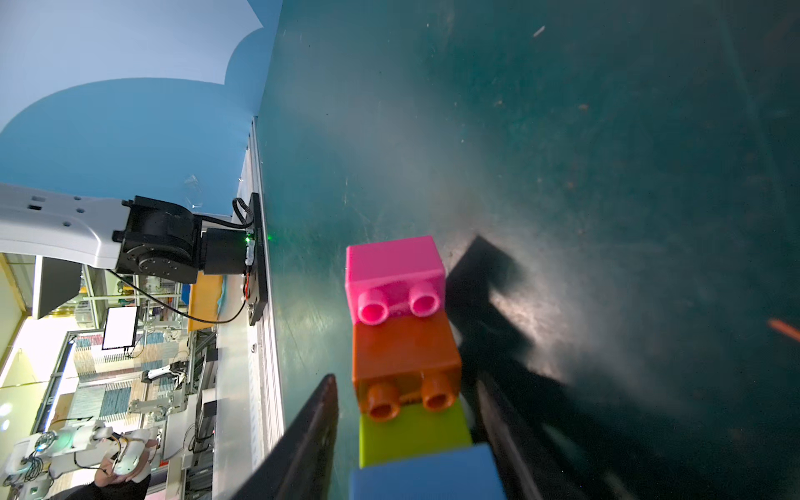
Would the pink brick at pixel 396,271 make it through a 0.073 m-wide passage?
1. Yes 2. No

1

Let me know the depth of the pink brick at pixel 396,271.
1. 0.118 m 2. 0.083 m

2

